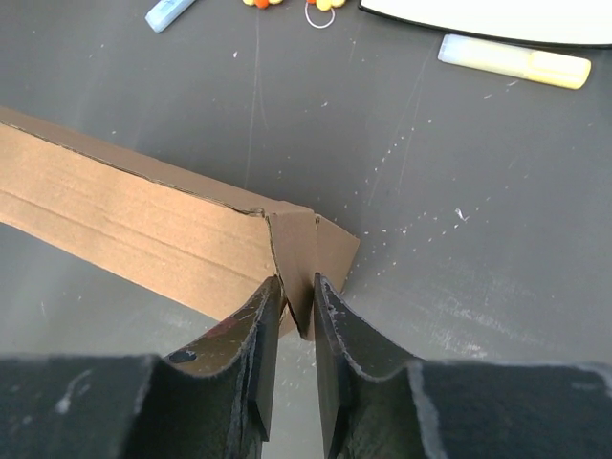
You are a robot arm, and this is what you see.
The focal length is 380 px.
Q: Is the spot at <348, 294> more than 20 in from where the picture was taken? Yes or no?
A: No.
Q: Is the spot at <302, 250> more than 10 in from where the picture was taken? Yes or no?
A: No.
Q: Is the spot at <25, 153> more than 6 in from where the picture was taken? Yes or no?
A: Yes.
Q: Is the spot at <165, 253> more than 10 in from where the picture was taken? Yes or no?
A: No.
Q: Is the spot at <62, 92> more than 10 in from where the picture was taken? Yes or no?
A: Yes.
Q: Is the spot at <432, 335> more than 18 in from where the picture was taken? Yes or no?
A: No.
